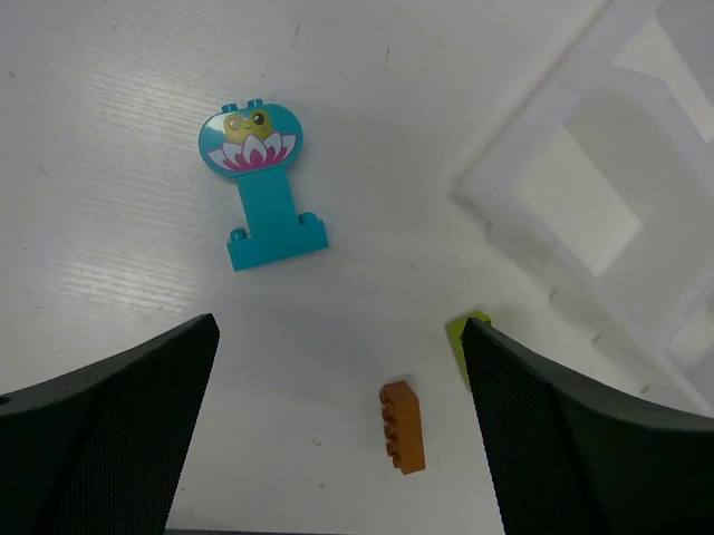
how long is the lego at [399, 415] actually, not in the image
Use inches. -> 2.7 inches
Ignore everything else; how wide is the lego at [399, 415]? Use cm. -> 2.9 centimetres
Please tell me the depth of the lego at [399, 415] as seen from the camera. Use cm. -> 32.9 centimetres
